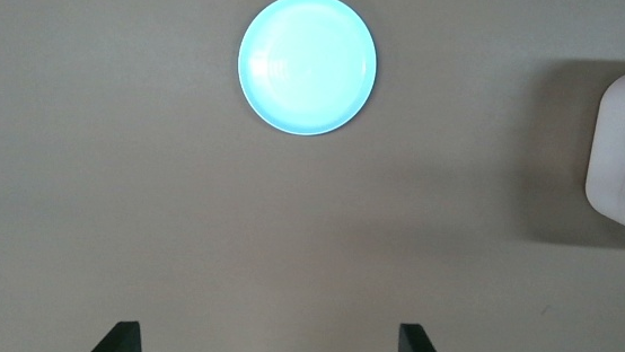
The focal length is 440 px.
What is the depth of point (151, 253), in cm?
66.8
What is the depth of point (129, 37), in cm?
61.3
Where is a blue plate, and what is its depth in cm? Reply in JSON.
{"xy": [307, 59], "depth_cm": 59.5}
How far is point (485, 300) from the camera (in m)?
0.652
